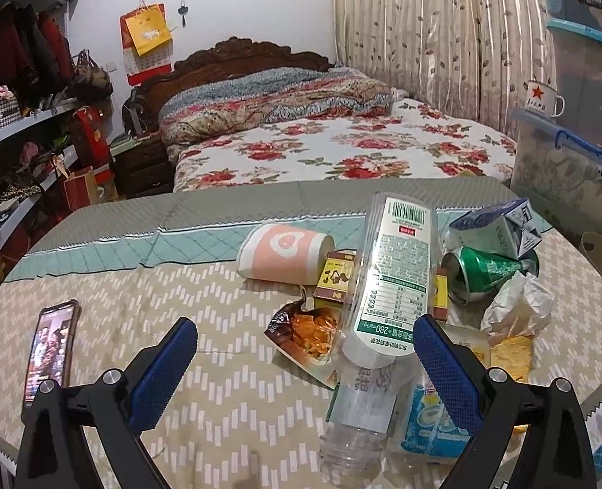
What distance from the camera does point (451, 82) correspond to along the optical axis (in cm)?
118.9

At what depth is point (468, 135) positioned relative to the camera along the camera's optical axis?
1007 mm

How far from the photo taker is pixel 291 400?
180mm

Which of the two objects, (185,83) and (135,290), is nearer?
(135,290)

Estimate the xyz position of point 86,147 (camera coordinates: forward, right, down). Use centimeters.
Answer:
(131.6, -146.3, -66.0)

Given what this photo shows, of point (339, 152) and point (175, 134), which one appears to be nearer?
point (339, 152)

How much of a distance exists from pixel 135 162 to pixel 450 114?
80.60 inches

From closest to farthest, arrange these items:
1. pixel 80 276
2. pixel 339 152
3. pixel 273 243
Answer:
pixel 273 243 < pixel 80 276 < pixel 339 152

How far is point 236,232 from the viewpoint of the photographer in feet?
1.22

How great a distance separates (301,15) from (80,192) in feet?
7.30

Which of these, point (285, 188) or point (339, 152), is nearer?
point (285, 188)

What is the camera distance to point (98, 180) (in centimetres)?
144.6

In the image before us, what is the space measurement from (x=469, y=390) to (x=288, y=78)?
84.63 inches

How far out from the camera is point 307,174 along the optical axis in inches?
28.19

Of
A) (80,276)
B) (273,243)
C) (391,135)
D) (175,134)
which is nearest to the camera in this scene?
(273,243)

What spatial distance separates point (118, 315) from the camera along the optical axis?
0.796 feet

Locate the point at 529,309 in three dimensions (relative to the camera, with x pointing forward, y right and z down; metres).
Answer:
(0.157, 0.188, 0.053)

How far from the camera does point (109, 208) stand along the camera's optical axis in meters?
0.49

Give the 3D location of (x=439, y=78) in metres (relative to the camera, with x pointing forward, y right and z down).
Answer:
(1.263, 0.839, -1.023)

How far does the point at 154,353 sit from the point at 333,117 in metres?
1.51

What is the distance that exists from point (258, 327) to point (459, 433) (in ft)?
0.62

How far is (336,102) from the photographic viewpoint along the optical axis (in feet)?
4.55

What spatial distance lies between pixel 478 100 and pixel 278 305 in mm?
1543
